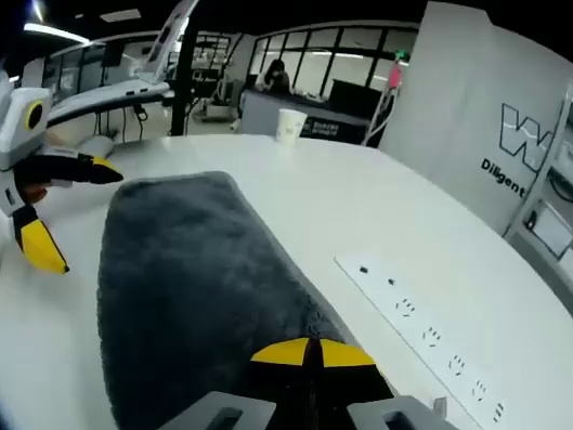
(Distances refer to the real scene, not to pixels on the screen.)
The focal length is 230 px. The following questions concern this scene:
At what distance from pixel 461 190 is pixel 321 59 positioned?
3673 millimetres

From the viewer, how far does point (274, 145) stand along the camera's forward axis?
0.538m

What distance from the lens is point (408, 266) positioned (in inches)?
9.88

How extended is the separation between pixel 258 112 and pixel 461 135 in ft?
7.159

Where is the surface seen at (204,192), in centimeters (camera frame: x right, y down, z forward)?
(-10.7, -3.1, 28.6)

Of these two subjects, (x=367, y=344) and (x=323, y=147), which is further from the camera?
(x=323, y=147)

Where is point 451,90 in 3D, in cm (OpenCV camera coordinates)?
(162.5, -134.0, 164.5)

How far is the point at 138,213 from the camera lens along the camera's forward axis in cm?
22.0

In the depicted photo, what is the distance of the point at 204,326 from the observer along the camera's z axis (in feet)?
0.449

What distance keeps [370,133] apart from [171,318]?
2.618 metres

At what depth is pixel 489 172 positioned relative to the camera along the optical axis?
1545 mm

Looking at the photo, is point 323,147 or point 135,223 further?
point 323,147

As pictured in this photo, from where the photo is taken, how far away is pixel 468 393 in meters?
0.107

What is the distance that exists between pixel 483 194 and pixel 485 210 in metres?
0.162

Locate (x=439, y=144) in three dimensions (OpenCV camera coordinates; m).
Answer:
(1.545, -0.771, 1.915)

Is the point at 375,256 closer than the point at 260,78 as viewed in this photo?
Yes

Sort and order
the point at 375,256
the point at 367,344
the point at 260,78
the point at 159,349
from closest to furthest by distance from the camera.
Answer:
1. the point at 159,349
2. the point at 367,344
3. the point at 375,256
4. the point at 260,78

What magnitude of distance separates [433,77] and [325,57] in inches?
106.02

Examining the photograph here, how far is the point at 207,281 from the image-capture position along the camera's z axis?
0.174 m

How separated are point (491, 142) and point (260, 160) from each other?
2324 millimetres

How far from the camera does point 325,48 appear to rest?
3.656 meters

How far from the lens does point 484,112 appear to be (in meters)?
1.435

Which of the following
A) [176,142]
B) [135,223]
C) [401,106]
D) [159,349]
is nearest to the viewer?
[159,349]
